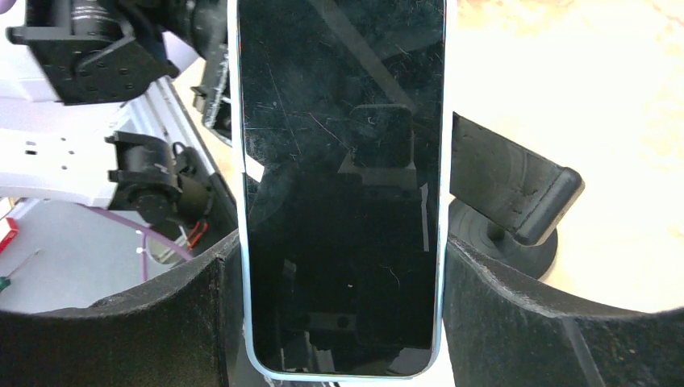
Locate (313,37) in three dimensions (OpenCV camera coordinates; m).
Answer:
(-0.011, -0.052, 0.112)

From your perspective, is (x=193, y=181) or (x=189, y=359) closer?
(x=189, y=359)

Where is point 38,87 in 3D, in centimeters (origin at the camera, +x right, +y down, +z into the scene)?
(-21.0, -7.6, 23.4)

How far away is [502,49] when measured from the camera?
41.9cm

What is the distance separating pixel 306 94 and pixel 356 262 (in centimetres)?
5.9

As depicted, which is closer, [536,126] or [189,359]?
[189,359]

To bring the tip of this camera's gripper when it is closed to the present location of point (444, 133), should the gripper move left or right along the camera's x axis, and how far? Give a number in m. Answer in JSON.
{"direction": "right", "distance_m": 0.033}

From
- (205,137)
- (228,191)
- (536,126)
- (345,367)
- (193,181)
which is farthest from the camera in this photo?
(205,137)

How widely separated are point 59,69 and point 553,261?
43.1cm

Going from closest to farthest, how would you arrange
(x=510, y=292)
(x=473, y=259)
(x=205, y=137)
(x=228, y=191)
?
(x=510, y=292) → (x=473, y=259) → (x=228, y=191) → (x=205, y=137)

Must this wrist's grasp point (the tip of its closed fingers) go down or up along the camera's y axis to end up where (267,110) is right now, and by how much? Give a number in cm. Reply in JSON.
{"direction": "up", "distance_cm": 4.5}

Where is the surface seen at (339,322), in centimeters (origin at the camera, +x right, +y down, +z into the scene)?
(-0.3, 4.5, 12.8)

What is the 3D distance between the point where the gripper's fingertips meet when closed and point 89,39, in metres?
0.211

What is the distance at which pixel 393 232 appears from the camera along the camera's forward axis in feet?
0.396

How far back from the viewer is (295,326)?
0.128 meters

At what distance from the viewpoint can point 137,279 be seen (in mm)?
507

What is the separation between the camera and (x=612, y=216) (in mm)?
333

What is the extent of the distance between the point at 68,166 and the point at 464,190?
0.364 metres

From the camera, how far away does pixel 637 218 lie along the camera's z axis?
32.5cm

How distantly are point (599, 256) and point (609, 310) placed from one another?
32.5 centimetres

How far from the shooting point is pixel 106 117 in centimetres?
63.9

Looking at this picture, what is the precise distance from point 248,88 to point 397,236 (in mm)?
71

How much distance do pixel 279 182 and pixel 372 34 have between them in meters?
0.057

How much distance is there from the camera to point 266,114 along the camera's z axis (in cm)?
11.6

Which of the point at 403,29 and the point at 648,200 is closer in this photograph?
the point at 403,29

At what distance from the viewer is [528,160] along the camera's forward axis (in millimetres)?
149

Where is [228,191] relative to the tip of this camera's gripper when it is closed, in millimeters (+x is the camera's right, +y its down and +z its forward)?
(-172, -26, 356)
